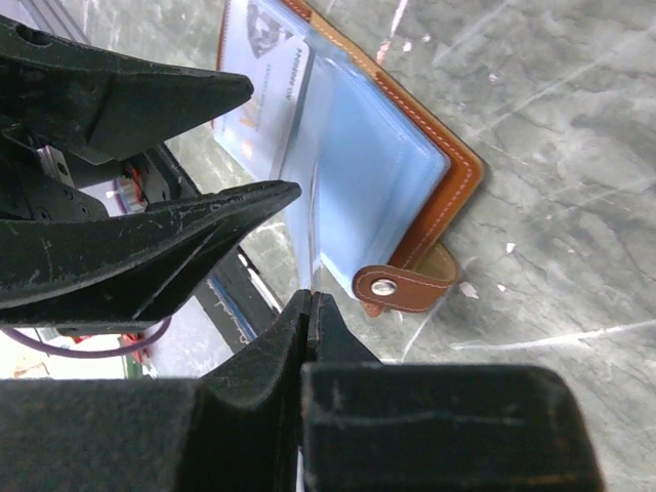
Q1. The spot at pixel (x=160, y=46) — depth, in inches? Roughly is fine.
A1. 12 inches.

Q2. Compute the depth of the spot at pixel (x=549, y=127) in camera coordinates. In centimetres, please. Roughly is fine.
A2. 13 centimetres.

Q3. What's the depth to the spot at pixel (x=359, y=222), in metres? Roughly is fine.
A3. 0.19 metres.

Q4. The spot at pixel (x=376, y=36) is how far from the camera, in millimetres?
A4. 169 millimetres.

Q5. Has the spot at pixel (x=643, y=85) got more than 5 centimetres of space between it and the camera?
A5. Yes.

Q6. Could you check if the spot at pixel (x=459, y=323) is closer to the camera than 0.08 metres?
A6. No.

